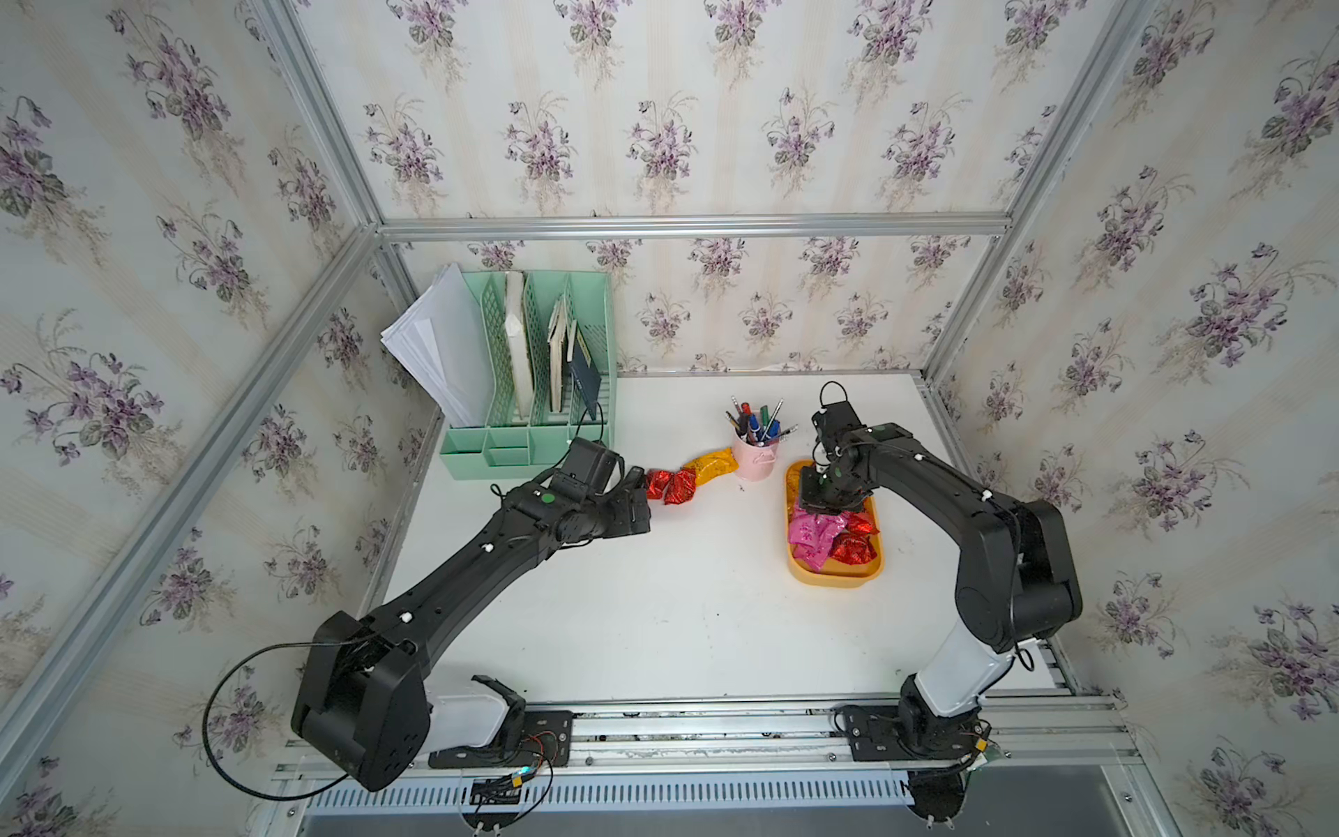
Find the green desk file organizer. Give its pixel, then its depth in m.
(549, 343), 0.999 m
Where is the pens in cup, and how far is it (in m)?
(763, 430), 1.014 m
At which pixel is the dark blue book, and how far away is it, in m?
(583, 366), 1.127 m
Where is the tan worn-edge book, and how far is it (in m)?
(556, 337), 1.001 m
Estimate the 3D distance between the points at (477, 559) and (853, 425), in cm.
54.6
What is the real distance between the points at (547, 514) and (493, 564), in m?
0.09
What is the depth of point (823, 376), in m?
1.26
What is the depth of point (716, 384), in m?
1.29
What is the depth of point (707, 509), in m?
1.03
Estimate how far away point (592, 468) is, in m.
0.64
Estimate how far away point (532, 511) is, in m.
0.58
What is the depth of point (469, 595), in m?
0.58
